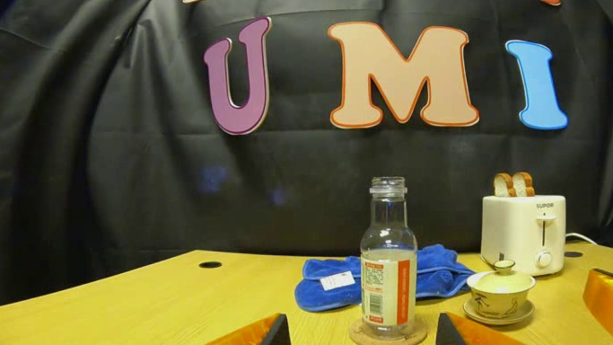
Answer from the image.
[INFO] camera range to the white toaster at pixel (523, 234): 14.7 in
[INFO] camera range to the pale yellow teacup at pixel (500, 294): 9.5 in
[INFO] camera range to point (251, 281): 20.8 in
[INFO] camera range to the round cork coaster at pixel (389, 337): 10.6 in
